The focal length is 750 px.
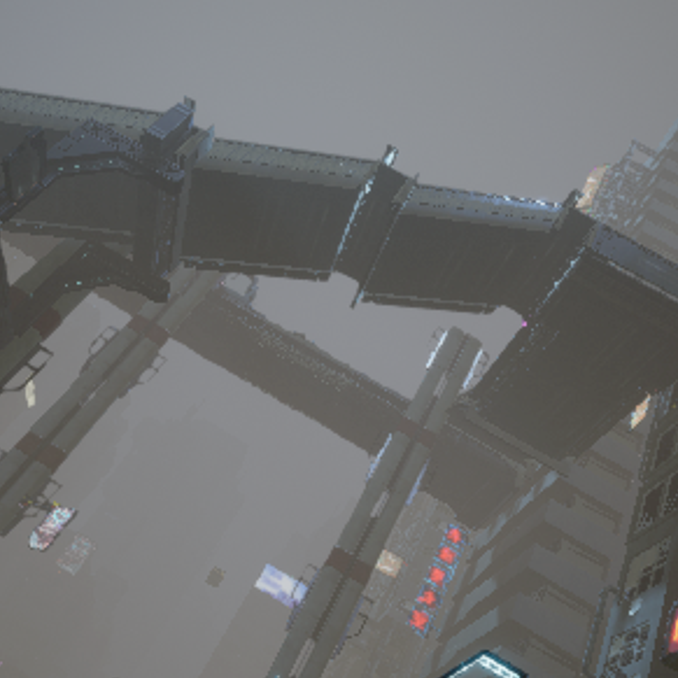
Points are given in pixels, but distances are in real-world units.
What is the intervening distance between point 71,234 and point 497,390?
1936 centimetres

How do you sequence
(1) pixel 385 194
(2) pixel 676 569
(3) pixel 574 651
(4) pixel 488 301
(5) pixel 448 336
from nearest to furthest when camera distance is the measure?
1. (2) pixel 676 569
2. (1) pixel 385 194
3. (4) pixel 488 301
4. (3) pixel 574 651
5. (5) pixel 448 336

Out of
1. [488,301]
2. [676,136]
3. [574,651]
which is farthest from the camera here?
[676,136]

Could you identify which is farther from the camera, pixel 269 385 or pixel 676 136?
pixel 676 136

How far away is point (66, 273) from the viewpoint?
26.7 meters

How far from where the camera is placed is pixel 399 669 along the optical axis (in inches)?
2384

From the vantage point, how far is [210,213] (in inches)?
1050

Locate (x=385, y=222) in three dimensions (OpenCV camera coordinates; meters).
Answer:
(1.64, -4.15, 27.92)

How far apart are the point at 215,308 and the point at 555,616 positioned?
2518 cm

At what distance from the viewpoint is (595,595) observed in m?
36.8

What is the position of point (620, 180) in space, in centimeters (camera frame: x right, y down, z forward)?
(2319, -1281, 6437)

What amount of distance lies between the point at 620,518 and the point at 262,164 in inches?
1095

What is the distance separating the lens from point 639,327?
1129 inches

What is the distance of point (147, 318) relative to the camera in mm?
40606

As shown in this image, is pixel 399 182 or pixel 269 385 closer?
pixel 399 182

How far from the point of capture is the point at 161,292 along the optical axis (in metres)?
27.3

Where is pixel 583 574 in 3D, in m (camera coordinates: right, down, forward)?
(12.37, 12.04, 37.39)

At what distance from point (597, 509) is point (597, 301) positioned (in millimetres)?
16663

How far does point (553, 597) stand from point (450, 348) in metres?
15.6

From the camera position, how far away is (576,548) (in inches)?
1526

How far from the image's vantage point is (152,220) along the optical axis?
25.8 metres

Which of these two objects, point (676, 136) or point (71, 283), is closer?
point (71, 283)

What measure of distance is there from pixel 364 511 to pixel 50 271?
62.5 feet
